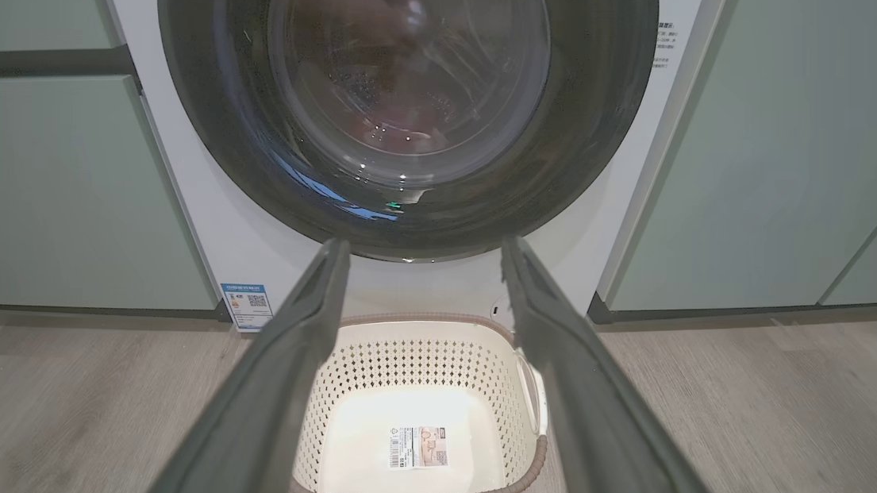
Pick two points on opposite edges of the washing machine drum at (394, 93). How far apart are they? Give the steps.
Actual size ≈ 47.9 cm
Endpoints: (178, 93), (643, 93)
Size in the image = 643 - 178 = 465 px
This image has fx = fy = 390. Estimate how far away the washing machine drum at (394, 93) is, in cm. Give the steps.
Distance from the camera = focal length × actual size / size in the image = 390 × 47.9 / 465 = 40.2 cm
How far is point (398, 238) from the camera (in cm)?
51.3
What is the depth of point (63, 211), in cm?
52.6
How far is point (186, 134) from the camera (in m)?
0.461
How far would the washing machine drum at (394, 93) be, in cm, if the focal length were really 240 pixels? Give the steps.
Distance from the camera = focal length × actual size / size in the image = 240 × 47.9 / 465 = 24.7 cm
